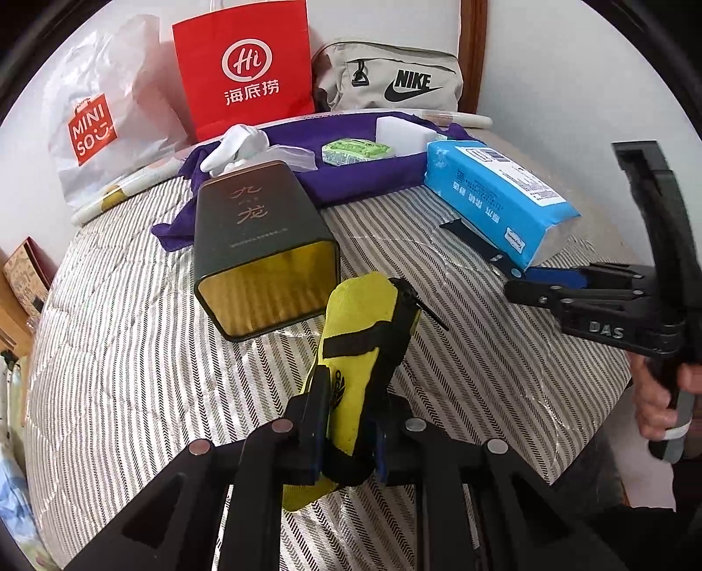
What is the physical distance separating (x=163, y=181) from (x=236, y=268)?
36.6cm

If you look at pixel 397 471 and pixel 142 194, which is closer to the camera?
pixel 397 471

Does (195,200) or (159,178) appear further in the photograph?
(159,178)

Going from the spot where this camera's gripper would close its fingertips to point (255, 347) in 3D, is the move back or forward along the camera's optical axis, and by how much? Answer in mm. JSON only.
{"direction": "forward", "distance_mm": 35}

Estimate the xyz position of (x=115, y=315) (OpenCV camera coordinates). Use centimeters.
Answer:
(-21.3, 0.9, 18.0)

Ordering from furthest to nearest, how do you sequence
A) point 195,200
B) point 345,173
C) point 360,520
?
1. point 345,173
2. point 195,200
3. point 360,520

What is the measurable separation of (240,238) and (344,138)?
1.090ft

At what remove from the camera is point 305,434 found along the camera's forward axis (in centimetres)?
7.4

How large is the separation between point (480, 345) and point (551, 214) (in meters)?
0.129

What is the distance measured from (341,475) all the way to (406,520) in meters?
0.070

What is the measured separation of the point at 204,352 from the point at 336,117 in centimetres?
40.0

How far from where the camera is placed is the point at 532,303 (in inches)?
6.31

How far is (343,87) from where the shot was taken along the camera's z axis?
0.391 metres

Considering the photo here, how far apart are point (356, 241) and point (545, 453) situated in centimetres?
22.0

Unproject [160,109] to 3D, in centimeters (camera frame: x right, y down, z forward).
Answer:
(-30.4, -32.0, 27.1)

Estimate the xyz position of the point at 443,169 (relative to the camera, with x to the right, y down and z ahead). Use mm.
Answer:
(100, -140, 241)

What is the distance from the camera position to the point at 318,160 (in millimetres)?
315

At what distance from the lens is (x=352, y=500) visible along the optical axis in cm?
11.3

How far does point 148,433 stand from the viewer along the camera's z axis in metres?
0.126

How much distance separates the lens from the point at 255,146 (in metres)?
0.290

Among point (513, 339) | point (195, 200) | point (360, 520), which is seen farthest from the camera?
point (195, 200)

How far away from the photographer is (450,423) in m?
0.137

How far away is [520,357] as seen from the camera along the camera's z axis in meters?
0.159

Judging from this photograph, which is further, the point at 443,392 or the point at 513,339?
the point at 513,339

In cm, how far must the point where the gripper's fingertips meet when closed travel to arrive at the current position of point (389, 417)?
5.1

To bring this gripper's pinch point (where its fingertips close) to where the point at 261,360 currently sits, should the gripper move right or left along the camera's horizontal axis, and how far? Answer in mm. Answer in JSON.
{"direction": "left", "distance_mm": 53}

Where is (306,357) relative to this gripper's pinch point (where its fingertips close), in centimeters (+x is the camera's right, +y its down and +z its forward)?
(-2.4, -0.3, 3.2)
